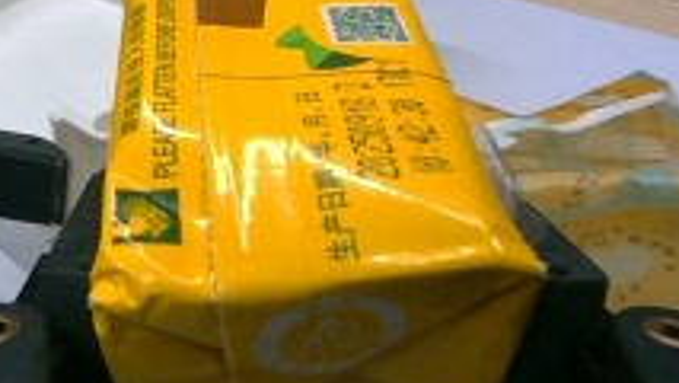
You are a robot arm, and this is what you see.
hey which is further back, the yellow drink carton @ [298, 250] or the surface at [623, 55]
the surface at [623, 55]
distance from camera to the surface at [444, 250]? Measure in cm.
6.7 cm
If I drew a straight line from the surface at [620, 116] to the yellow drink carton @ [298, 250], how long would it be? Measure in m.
0.175 m
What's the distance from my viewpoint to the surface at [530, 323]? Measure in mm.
76 mm
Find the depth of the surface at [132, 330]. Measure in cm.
6.3 cm
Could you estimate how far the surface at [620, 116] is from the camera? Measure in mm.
216 mm
